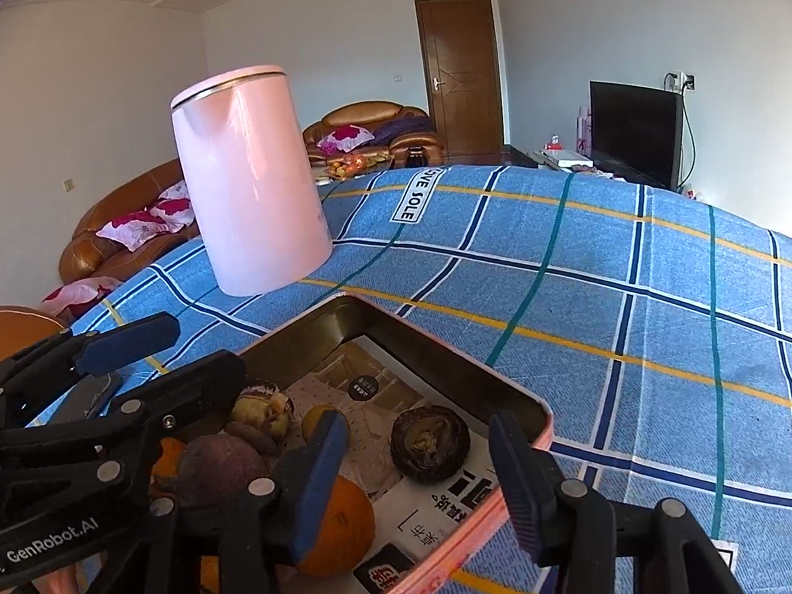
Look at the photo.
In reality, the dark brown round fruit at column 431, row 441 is 3.7 centimetres wide.
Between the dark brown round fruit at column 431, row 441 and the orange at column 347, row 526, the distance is 5.2 centimetres.
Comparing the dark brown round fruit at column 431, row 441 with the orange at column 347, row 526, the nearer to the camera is the orange.
